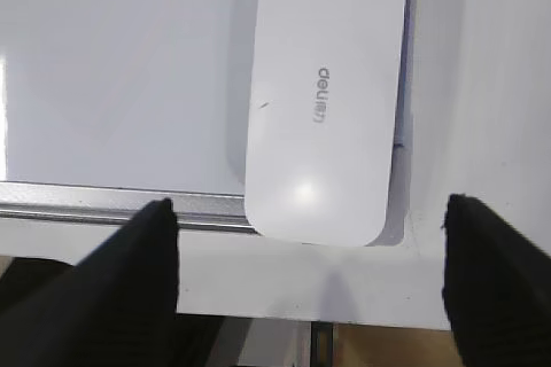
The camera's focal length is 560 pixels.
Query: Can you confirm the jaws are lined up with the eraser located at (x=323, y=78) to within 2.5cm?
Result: Yes.
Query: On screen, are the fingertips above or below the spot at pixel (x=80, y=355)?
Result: Above.
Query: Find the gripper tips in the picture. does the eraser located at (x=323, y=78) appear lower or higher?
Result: Higher.
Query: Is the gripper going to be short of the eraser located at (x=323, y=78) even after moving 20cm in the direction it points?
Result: No.
